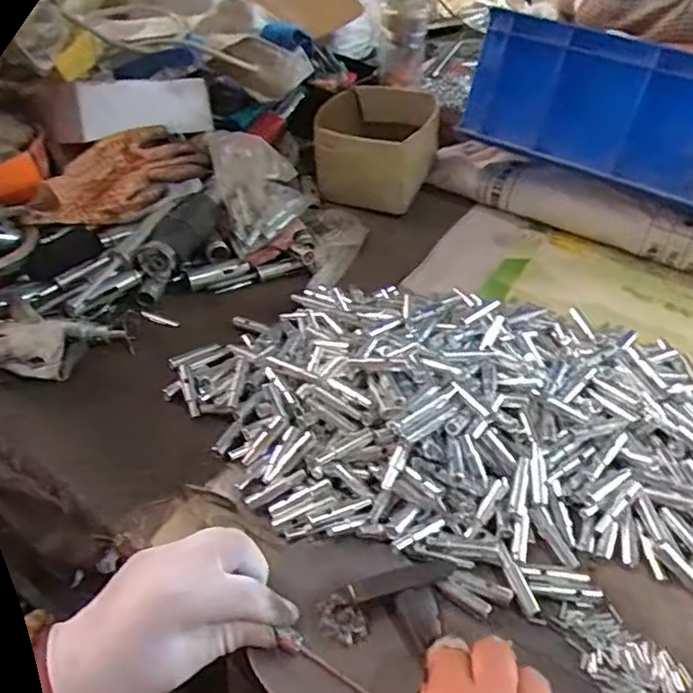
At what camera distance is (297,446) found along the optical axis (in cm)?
50.6

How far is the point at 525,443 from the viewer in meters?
0.519

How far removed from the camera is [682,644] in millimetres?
434

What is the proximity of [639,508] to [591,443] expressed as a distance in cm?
6.0

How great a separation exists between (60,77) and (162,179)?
149 mm

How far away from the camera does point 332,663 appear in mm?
402

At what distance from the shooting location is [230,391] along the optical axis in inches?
21.89

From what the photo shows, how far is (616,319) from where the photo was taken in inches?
27.20

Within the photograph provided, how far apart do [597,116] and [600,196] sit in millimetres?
107

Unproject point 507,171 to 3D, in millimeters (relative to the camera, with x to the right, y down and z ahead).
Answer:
(209, -229, 824)

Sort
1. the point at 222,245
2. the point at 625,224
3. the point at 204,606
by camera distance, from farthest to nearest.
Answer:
the point at 625,224, the point at 222,245, the point at 204,606

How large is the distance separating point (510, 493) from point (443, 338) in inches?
6.36

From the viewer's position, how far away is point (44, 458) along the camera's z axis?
517 mm

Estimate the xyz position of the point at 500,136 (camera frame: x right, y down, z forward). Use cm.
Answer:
(18.9, -25.8, 77.4)

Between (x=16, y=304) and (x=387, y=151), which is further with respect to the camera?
(x=387, y=151)

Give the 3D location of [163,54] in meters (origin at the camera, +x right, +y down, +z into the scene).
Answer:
(-0.202, -0.322, 0.697)

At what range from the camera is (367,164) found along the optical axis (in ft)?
2.512

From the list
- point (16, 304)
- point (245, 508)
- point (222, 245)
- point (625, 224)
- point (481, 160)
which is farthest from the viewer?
point (481, 160)

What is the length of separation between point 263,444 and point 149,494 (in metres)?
0.097

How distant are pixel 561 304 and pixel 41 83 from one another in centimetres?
60.9

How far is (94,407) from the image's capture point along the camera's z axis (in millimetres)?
572

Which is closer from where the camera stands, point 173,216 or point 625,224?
point 173,216

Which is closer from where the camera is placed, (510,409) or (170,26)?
(510,409)
